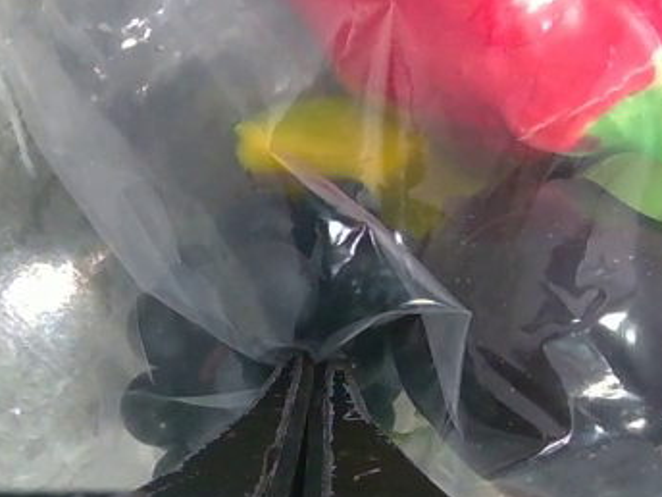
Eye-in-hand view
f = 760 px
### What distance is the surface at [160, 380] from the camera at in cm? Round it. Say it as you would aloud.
Twenty centimetres.

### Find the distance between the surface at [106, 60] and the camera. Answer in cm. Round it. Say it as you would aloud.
Eighteen centimetres.

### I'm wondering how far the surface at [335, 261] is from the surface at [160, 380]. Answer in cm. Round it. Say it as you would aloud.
Seven centimetres.

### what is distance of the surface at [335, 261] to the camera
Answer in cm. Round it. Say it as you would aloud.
Sixteen centimetres.

